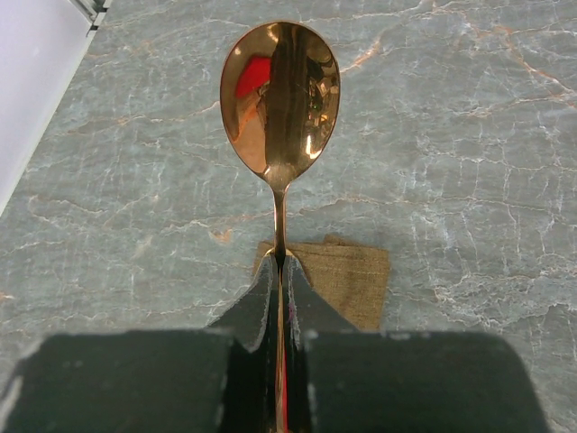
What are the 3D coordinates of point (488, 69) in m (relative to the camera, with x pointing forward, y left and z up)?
(0.281, -0.162, 0.118)

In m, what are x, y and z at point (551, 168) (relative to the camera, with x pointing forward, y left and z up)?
(0.245, -0.186, 0.034)

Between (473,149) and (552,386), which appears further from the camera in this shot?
(473,149)

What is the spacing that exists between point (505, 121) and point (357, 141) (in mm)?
111

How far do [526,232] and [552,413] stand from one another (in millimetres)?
109

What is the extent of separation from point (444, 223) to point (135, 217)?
262 millimetres

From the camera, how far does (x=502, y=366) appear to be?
3.2cm

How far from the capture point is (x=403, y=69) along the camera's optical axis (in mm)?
300

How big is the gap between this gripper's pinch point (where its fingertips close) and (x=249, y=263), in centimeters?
13.6

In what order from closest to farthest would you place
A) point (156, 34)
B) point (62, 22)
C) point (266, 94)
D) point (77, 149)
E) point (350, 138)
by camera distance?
point (266, 94)
point (350, 138)
point (77, 149)
point (156, 34)
point (62, 22)

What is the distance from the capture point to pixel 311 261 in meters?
0.243

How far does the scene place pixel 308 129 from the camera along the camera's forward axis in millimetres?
129

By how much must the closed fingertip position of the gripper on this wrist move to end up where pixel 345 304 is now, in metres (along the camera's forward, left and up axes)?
(0.079, -0.040, -0.036)

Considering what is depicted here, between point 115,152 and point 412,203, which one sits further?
point 115,152

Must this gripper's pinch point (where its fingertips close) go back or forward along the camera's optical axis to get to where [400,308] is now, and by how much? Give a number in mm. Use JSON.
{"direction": "forward", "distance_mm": 93}

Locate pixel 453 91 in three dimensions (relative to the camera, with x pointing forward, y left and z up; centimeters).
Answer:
(28.2, -13.5, 10.1)

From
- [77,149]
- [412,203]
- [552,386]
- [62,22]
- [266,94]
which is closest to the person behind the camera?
[266,94]

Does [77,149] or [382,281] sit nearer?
[382,281]

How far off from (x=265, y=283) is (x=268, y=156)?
0.047 m

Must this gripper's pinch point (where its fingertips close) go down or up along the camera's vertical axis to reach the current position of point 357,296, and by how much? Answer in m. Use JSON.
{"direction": "down", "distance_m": 0.030}

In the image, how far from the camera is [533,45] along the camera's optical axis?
0.277 metres

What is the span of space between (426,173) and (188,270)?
0.671ft

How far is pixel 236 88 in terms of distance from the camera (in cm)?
12.5

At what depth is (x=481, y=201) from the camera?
25.0 centimetres

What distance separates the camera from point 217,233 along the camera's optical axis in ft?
0.974

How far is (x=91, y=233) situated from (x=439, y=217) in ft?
1.004

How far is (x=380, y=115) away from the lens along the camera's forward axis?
292 mm
